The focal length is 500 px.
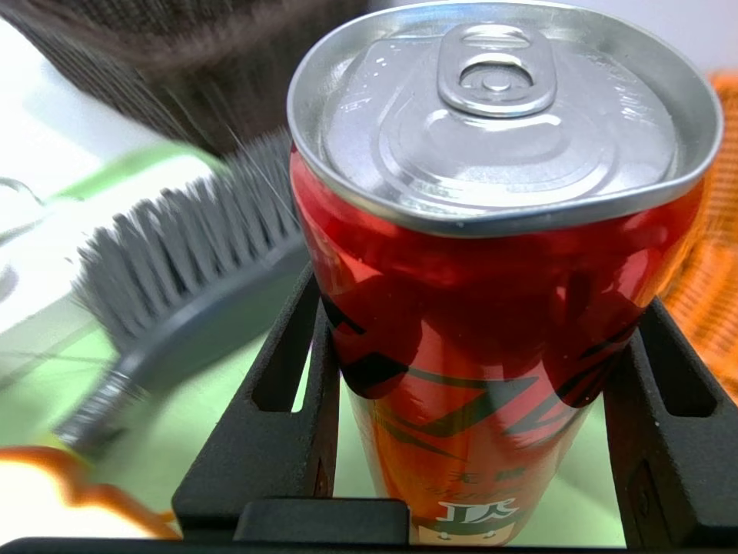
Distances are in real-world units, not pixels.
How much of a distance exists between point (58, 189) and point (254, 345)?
0.674ft

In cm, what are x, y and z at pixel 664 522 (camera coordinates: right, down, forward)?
(4.4, 3.7, 7.0)

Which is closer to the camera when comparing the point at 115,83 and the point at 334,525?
the point at 334,525

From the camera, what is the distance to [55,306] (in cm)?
24.8

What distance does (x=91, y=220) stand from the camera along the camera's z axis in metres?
0.278

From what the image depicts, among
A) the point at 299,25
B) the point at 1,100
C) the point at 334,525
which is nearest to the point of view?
the point at 334,525

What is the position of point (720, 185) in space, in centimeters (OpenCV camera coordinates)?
(18.8, -4.9, 24.8)

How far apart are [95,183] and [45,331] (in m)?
0.132

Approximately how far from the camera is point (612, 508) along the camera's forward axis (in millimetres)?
187

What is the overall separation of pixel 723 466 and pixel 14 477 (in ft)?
0.491

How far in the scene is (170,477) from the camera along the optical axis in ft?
0.704

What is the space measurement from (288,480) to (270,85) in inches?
11.34

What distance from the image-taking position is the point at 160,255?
0.755ft

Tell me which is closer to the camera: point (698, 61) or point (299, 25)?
point (698, 61)

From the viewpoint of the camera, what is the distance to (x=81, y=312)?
10.23 inches

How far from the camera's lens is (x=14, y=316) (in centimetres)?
23.9

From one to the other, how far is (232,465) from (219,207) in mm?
185

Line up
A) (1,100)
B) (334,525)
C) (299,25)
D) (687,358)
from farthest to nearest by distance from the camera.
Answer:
(1,100) → (299,25) → (687,358) → (334,525)

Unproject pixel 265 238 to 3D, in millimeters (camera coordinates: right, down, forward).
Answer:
(-47, -18, 237)

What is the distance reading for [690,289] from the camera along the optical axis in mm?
241

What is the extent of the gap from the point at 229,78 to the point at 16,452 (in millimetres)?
220

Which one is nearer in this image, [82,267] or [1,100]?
[82,267]

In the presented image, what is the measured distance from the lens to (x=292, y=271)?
0.769ft
